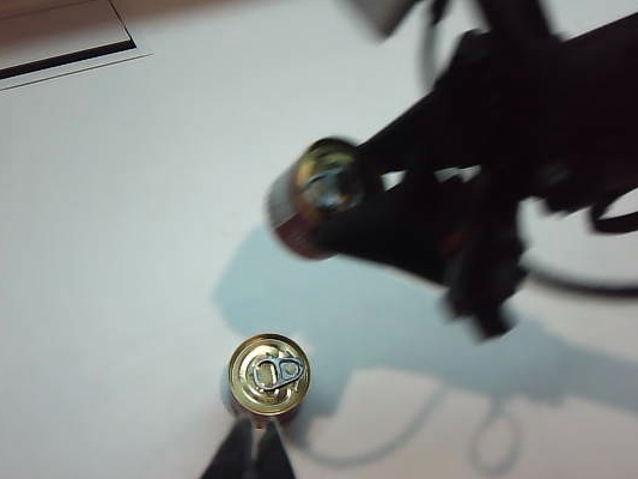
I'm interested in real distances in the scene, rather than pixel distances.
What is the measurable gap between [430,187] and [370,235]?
0.035 metres

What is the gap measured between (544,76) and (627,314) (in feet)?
1.156

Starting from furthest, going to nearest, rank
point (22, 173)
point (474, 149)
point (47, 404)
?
point (22, 173), point (47, 404), point (474, 149)

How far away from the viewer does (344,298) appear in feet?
1.446

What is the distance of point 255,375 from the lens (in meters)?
0.324

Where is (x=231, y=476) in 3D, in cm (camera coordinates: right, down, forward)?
(-1.3, 3.5, 8.2)

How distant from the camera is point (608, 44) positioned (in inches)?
7.38

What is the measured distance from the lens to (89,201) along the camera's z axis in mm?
459

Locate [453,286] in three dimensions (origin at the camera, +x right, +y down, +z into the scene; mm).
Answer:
(49, 17, 199)

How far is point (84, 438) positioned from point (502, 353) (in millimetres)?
309

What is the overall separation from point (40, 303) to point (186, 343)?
0.113m

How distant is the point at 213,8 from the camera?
24.43 inches

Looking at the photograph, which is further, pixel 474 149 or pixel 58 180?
pixel 58 180

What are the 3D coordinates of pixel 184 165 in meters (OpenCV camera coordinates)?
(-0.122, -0.067, 0.492)

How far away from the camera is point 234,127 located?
52.6cm

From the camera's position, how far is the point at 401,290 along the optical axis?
452mm

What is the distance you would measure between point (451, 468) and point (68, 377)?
27.2 cm

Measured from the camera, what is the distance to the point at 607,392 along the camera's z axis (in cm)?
42.7

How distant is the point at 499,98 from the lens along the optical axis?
0.676 feet

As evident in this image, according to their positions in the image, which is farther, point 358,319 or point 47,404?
point 358,319

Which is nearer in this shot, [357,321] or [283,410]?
[283,410]

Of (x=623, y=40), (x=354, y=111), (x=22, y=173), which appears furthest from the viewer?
(x=354, y=111)

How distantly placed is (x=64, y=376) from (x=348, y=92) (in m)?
0.380
